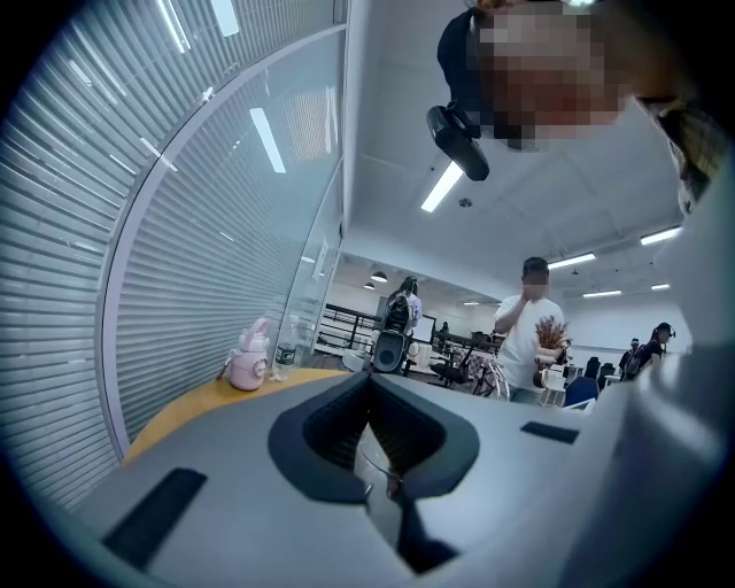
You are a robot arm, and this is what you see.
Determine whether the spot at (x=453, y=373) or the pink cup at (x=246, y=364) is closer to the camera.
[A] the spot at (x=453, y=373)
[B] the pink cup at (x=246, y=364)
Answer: [B] the pink cup at (x=246, y=364)
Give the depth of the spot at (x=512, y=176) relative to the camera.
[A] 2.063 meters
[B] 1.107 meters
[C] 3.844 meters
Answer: [A] 2.063 meters
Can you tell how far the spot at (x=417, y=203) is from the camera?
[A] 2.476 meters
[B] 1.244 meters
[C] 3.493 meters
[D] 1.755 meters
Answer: [C] 3.493 meters
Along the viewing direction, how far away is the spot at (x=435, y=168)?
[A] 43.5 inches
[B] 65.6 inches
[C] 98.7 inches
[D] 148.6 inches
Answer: [C] 98.7 inches
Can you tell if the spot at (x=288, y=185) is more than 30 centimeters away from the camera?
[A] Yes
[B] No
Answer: [A] Yes
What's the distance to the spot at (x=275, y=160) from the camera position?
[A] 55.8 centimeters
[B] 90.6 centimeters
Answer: [A] 55.8 centimeters
